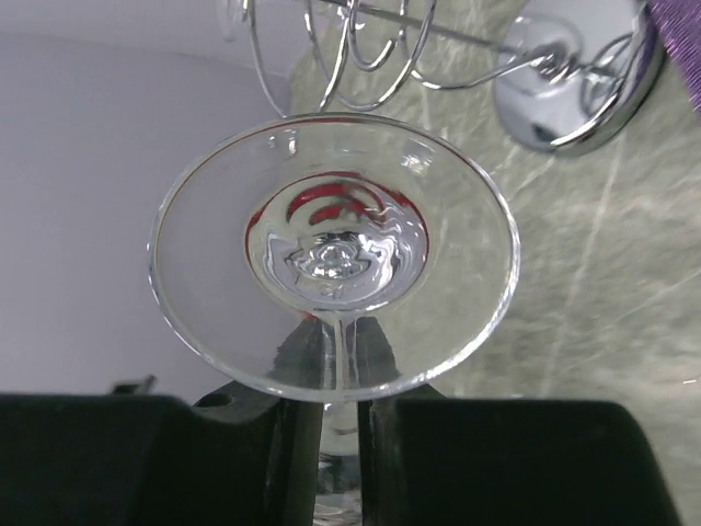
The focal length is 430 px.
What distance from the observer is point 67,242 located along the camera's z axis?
2.580 ft

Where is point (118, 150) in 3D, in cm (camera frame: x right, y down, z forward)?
(-46.5, -21.3, 82.8)

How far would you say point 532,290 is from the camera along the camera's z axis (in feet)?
1.331

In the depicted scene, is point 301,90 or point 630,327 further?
point 301,90

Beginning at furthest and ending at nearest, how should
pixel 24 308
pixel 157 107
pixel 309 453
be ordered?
1. pixel 157 107
2. pixel 24 308
3. pixel 309 453

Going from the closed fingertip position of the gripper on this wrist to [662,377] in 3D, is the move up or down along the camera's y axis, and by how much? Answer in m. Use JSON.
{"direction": "down", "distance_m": 0.066}

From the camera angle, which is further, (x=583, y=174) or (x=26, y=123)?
(x=26, y=123)

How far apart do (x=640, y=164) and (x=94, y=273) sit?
0.864 meters

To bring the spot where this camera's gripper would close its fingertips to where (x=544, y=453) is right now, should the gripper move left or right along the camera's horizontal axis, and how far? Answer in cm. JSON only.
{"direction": "right", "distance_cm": 1.9}

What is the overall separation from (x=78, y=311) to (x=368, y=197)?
865 mm

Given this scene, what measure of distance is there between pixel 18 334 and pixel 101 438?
0.929m

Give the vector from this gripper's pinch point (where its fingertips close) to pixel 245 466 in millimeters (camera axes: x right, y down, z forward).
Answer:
(-9, 8, -94)

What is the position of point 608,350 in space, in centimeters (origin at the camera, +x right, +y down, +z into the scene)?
(20.1, 7.2, 34.3)

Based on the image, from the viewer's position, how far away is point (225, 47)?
85.7cm

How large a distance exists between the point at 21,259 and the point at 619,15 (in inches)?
36.21

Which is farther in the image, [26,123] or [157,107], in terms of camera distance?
[157,107]

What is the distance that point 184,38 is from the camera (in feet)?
2.691

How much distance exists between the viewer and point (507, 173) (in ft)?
1.392

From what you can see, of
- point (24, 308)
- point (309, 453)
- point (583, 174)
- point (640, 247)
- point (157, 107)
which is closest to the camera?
point (309, 453)

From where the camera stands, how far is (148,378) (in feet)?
2.740

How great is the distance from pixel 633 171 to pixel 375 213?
294mm

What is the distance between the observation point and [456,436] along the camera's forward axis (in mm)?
32

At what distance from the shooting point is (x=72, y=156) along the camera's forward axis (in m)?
0.794

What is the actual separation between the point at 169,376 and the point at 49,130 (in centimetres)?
51.0

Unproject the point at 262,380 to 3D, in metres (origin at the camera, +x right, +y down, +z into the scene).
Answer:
(-0.019, 0.023, 0.083)

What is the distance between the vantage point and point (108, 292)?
2.671ft

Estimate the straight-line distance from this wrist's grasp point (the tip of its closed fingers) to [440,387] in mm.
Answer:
426
